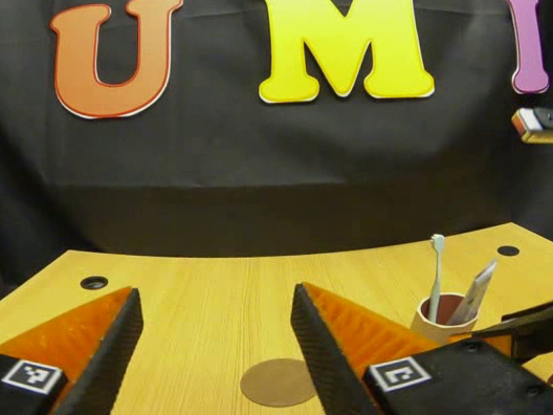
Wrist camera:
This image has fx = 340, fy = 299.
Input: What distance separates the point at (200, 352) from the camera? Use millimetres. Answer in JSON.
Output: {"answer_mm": 353}
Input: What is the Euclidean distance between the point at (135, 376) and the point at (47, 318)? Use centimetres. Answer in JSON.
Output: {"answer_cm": 17.5}
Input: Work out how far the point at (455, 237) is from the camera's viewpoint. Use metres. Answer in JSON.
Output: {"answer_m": 0.610}
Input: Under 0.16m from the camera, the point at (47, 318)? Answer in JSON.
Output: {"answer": false}
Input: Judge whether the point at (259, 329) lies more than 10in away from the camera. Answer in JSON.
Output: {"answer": true}
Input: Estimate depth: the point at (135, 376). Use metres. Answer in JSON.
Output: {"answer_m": 0.300}
